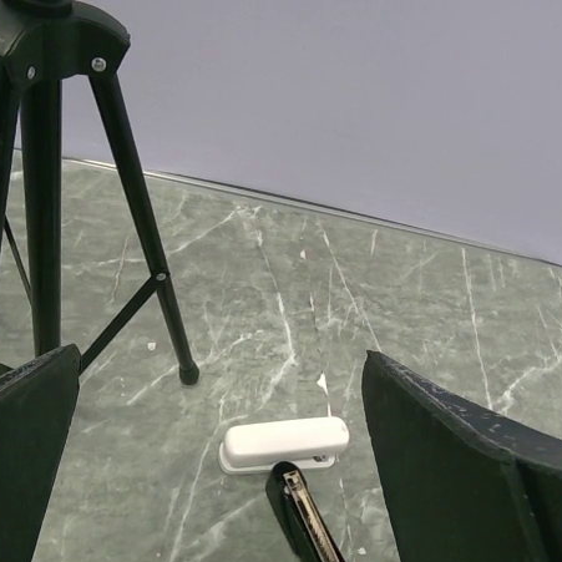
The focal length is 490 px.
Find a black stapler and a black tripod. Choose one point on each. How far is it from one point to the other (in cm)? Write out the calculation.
Black stapler: at (297, 514), depth ≈ 37.2 cm
Black tripod: at (23, 46), depth ≈ 18.1 cm
Gap in the image plane ≈ 28.7 cm
Depth gap = 37.2 − 18.1 = 19.1 cm
Total distance = √(gap in the image plane² + depth gap²) = √(28.7² + 19.1²) = 34.5 cm
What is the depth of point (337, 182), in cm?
71.4
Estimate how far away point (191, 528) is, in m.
0.372
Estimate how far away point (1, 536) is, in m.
0.102
